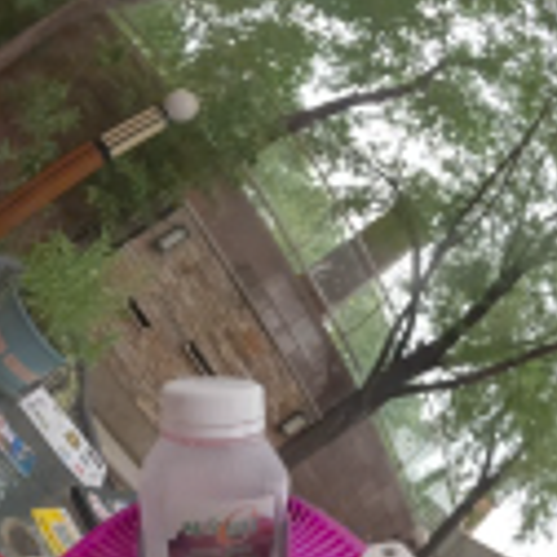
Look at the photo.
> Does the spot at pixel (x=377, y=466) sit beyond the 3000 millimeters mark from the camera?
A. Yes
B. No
A
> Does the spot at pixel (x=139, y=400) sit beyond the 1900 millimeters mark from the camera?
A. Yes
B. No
A
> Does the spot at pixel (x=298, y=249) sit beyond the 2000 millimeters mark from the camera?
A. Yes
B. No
A
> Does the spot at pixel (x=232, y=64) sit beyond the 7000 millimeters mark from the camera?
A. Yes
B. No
B
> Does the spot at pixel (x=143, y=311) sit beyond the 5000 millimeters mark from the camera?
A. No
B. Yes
A
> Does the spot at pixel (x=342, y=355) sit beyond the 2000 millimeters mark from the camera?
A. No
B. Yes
B
